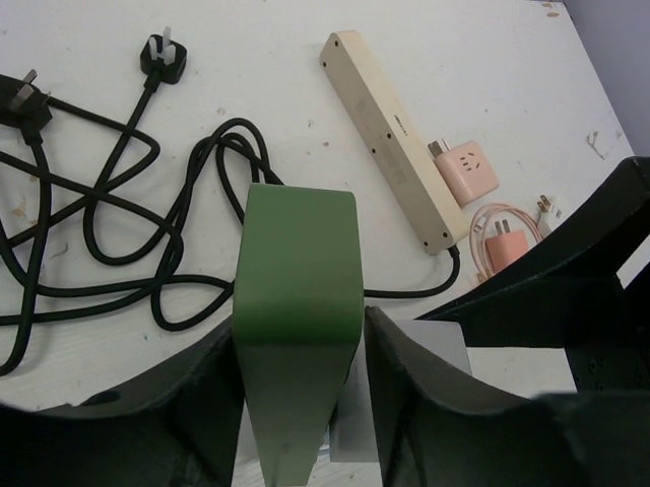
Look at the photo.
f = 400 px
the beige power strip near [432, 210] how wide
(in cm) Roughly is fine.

roughly 5 centimetres

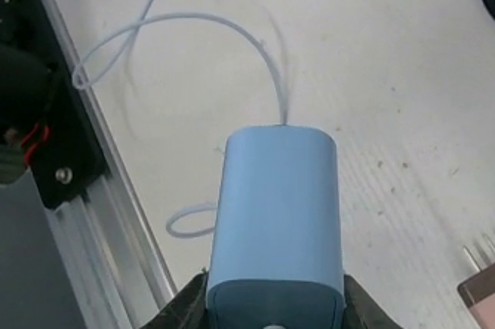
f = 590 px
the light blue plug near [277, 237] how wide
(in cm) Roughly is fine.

roughly 3 centimetres

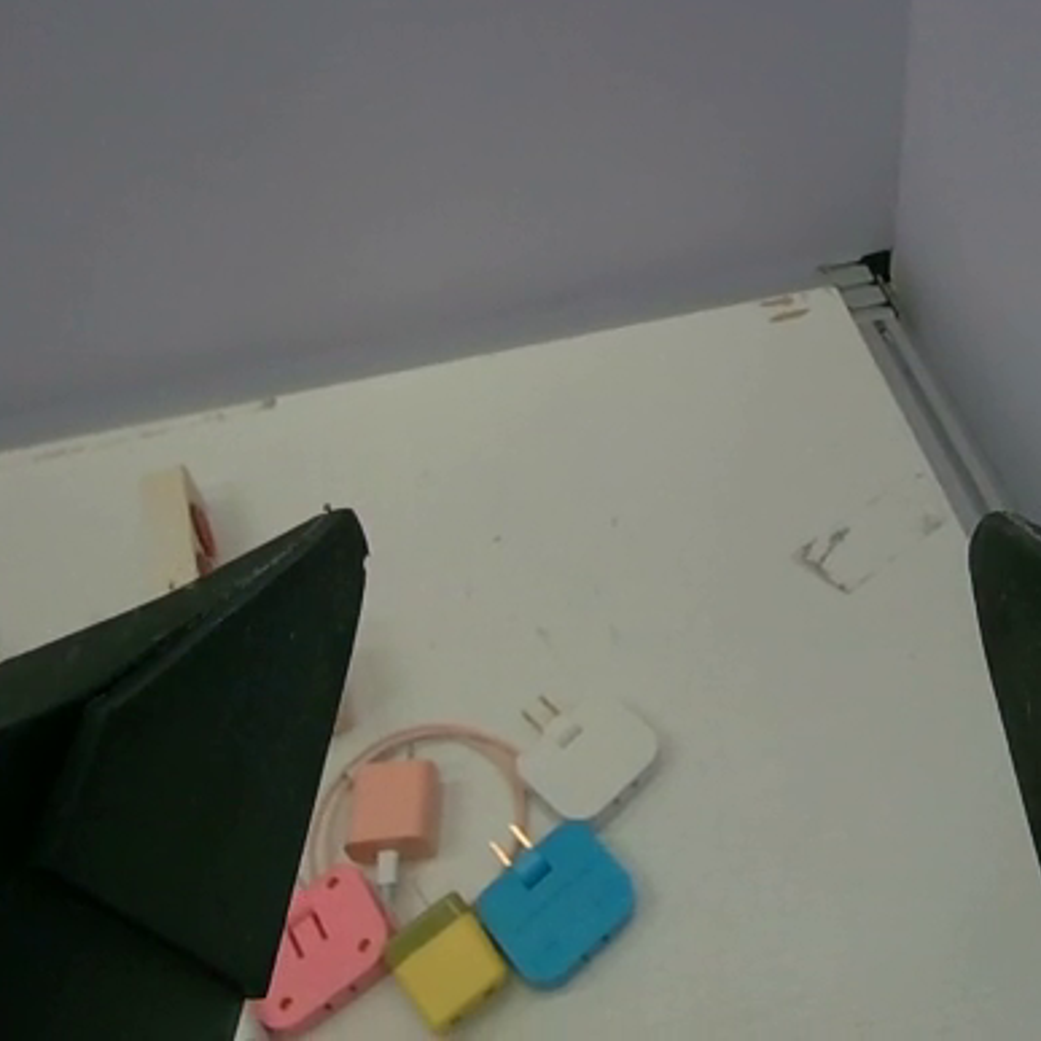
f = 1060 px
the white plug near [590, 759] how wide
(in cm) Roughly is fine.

roughly 6 centimetres

